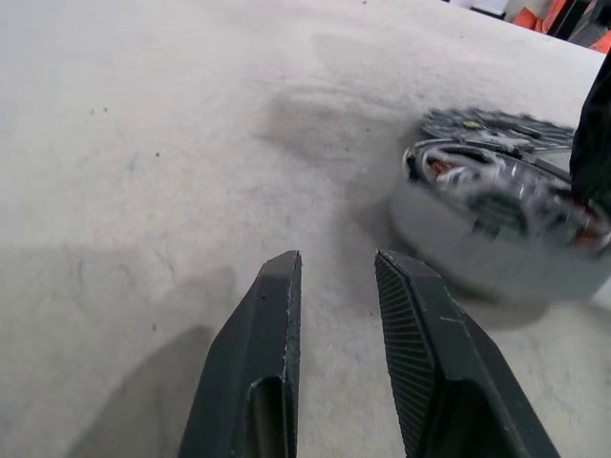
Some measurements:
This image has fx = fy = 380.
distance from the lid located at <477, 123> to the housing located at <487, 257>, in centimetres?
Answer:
Roughly 13.6 cm.
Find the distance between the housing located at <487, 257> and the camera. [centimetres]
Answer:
Roughly 12.5 cm.
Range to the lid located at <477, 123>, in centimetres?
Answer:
Roughly 22.9 cm.
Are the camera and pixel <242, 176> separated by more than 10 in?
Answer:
Nope.
